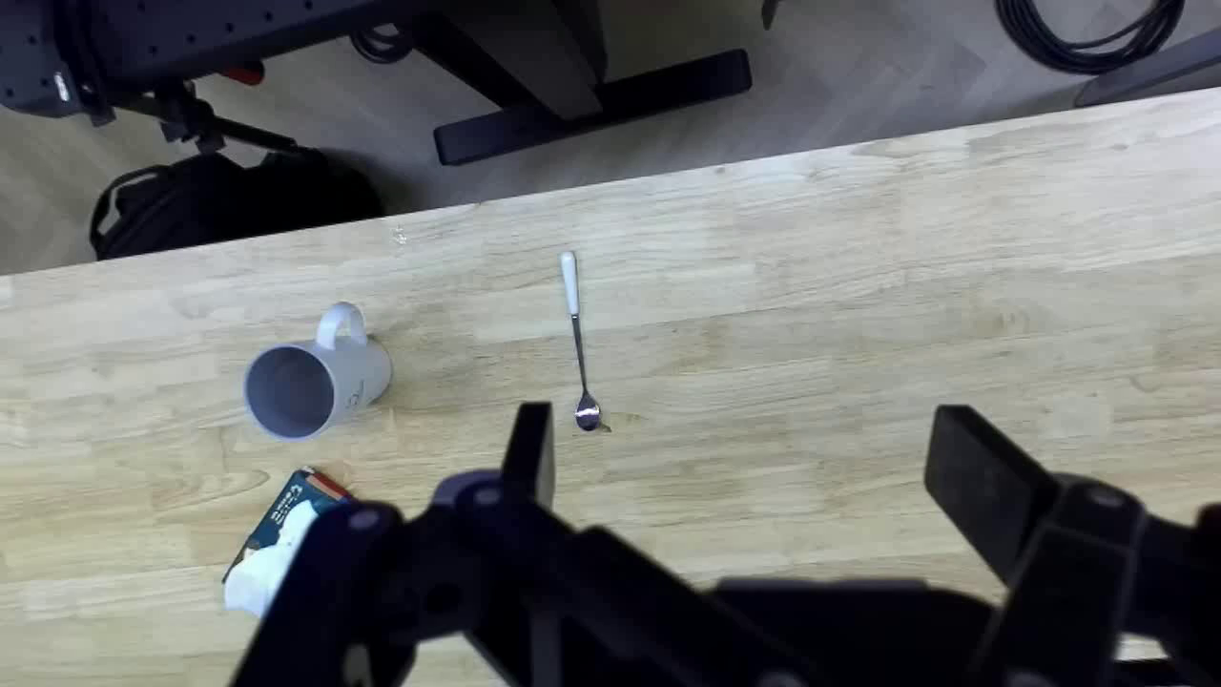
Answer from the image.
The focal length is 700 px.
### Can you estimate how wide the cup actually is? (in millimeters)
~126 mm.

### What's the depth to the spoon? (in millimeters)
~689 mm.

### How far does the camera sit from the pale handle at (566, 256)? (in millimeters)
~674 mm.

